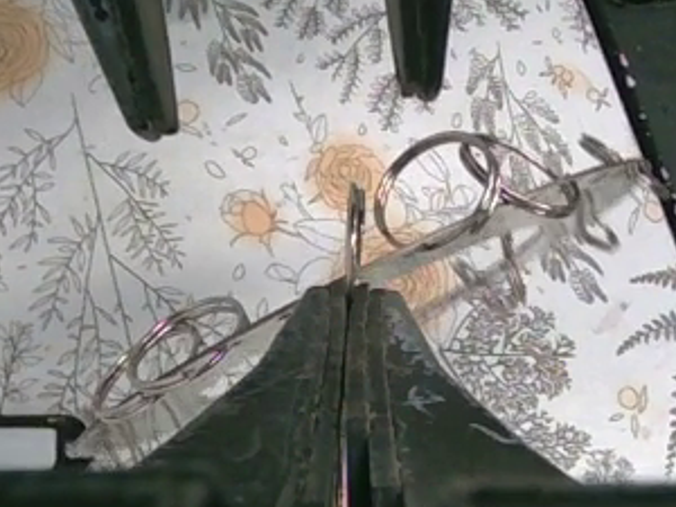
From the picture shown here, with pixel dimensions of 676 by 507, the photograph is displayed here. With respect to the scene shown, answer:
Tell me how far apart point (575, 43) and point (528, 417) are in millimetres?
154

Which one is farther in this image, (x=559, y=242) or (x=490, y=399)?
(x=559, y=242)

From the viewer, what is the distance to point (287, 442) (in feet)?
0.284

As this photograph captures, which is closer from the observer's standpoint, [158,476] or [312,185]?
[158,476]

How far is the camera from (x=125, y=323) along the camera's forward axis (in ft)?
1.074

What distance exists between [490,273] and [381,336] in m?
0.235

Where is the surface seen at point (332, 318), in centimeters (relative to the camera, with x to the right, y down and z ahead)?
(-0.1, 0.8, 12.6)

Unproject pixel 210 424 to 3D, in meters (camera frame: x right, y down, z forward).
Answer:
(-0.012, 0.016, 0.092)

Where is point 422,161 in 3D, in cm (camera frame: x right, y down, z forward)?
(3.2, -3.5, 35.9)

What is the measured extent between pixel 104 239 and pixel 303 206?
7.0 cm

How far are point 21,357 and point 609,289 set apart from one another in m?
0.204

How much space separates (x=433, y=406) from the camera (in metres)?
0.095

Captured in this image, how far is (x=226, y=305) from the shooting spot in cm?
33.3

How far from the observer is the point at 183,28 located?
36.9cm

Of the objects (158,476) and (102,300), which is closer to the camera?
(158,476)

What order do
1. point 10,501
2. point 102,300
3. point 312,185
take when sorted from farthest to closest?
point 312,185 → point 102,300 → point 10,501

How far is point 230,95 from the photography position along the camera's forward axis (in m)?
0.361

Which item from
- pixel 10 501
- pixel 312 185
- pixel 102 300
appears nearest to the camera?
pixel 10 501

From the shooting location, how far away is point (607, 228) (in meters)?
0.358

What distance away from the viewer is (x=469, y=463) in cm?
8.1

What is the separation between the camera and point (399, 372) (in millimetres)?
105

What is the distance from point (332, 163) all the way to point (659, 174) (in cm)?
12.6
